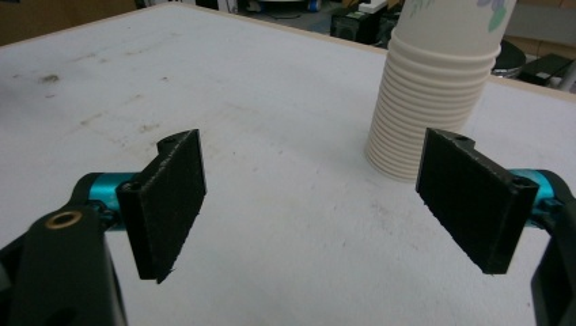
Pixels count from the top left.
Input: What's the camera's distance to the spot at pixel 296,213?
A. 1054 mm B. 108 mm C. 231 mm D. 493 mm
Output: C.
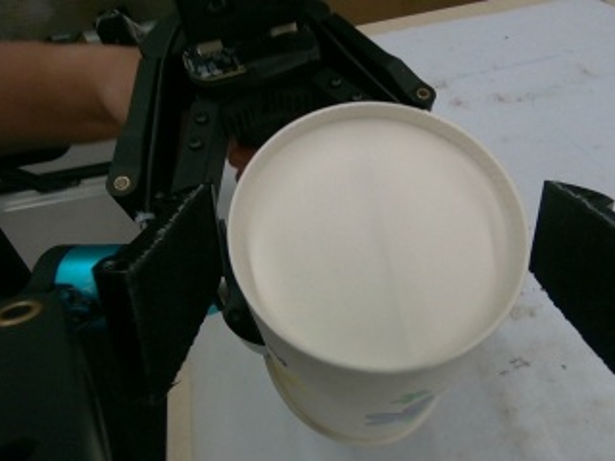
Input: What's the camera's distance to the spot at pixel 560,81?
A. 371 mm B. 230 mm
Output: A.
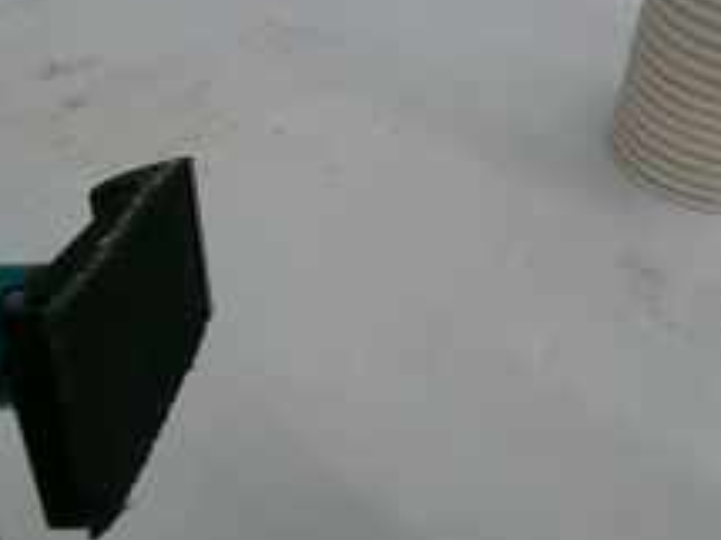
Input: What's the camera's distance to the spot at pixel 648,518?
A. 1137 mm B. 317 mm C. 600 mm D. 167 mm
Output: D.
